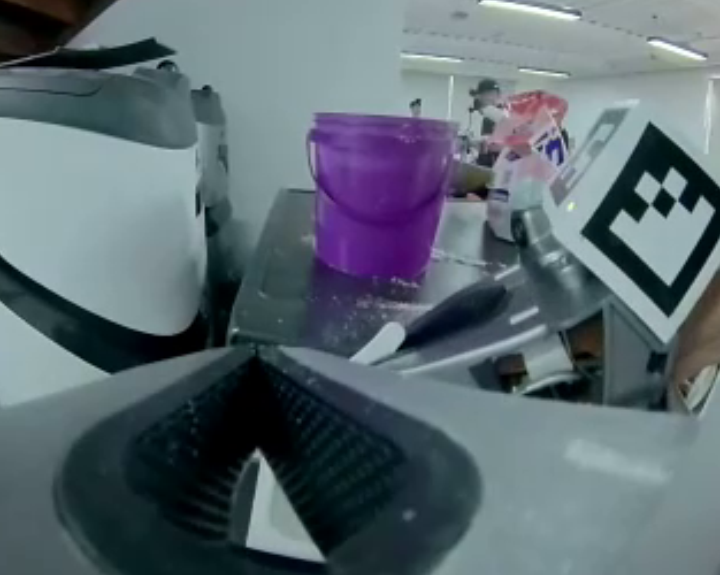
**Compared to point x=431, y=325, how much farther from the lens is point x=525, y=17? (Unit: centimeters) A rough figure will do. Leave out the unit.**
290

**How far would I have to move to get from point x=247, y=359 to point x=353, y=484 in a straight line? (Unit: centimeters) A rough figure will do. Leave out the unit.**
5

**Depth reading at point x=279, y=343? (Unit: centimeters) A rough figure will do. Leave out the unit.**
26

**From point x=431, y=325, how far is point x=525, y=17? (Unit: centimeters) A rough figure will do. Leave out the unit.**
448

**What's the depth of point x=247, y=359 in this frame? (Unit: centimeters) A rough figure will do. Leave out the unit.**
11

**Tell me if point x=353, y=484 is nearer to the camera than 6 cm.**
No

**How far away does point x=249, y=238 sit from the point where this was shot? (Unit: centimeters) A rough figure will do. Leave out the unit.**
157

